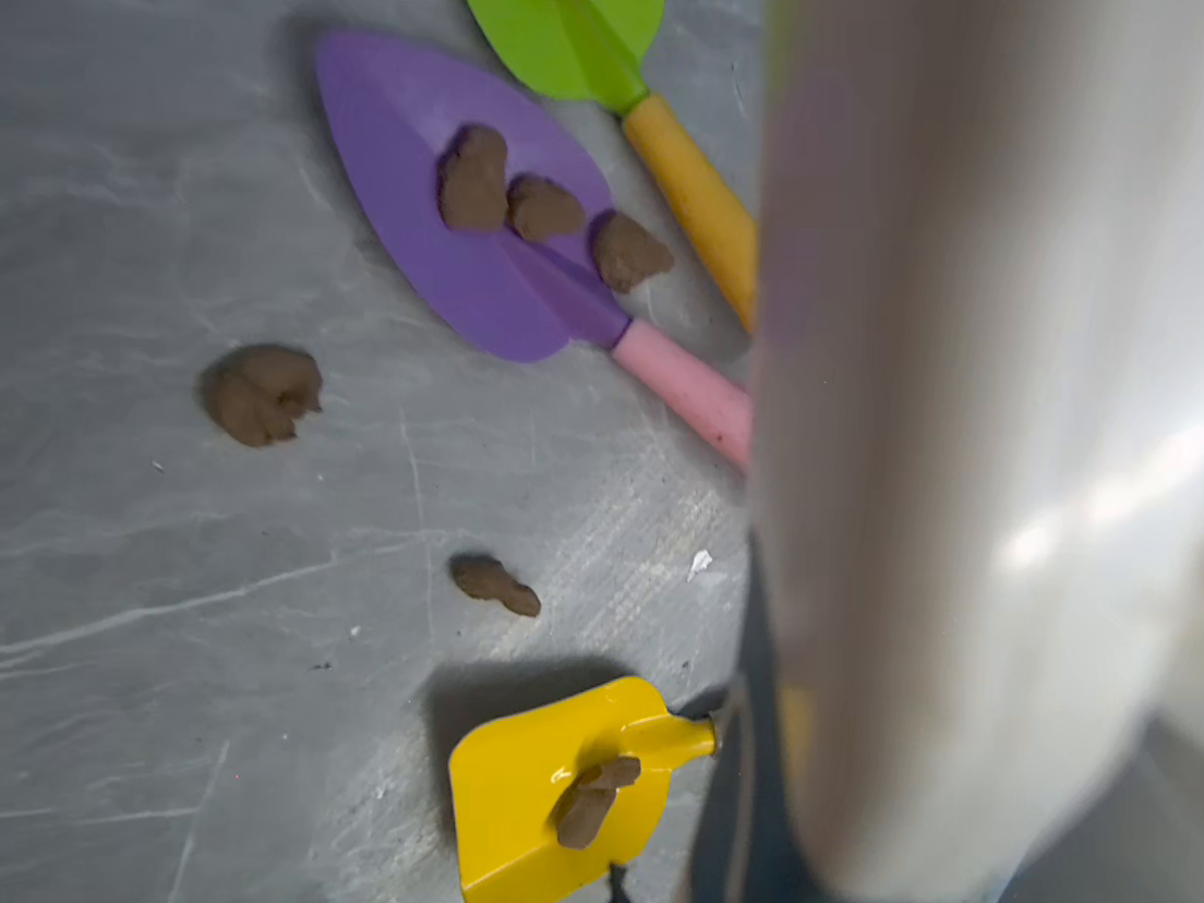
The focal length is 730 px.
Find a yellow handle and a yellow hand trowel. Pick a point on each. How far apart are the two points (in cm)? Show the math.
Yellow handle: at (709, 213), depth ~ 25.1 cm
Yellow hand trowel: at (520, 762), depth ~ 25.5 cm
Difference in the image plane ~ 18.9 cm
Depth difference = 25.5 - 25.1 = 0.4 cm
Distance = sqrt(difference in the image plane**2 + depth difference**2) = sqrt(18.9**2 + 0.4**2) = 18.9 cm
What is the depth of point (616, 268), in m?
0.254
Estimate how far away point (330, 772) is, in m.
0.238
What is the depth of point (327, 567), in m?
0.229
